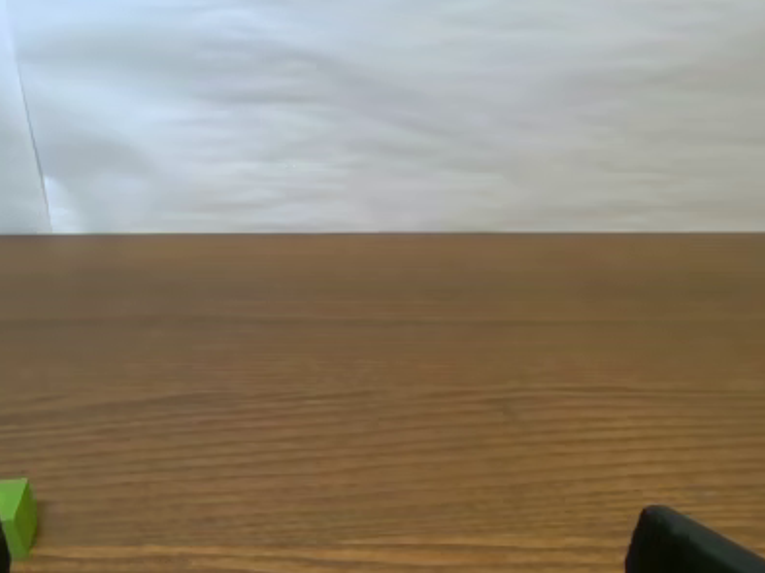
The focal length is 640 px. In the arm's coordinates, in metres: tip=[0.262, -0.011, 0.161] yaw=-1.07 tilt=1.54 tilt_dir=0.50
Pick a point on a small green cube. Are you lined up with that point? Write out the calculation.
Small green cube: pixel (8, 492)
Spot straight below the gripper: below the image
Offset right in the image ≈ -0.147 m
Offset up in the image ≈ 0.152 m
Image right, in the arm's axes = (cos(yaw), sin(yaw)) = (cos(-1.07), sin(-1.07)) = (0.480, -0.877)
Image up, in the arm's axes = (-sin(yaw), cos(yaw)) = (0.877, 0.480)
Move = offset right × image right + offset up × image up = -0.147 × (0.480, -0.877) + 0.152 × (0.877, 0.480) = (0.063, 0.202) m
Goal = tip + move = (0.262, -0.011) + (0.063, 0.202) = (0.325, 0.191) m
Distance to move = √(0.063² + 0.202²) = 0.212 m
Lined up (within 0.02 m)? 0.212 ≥ 0.02, so no
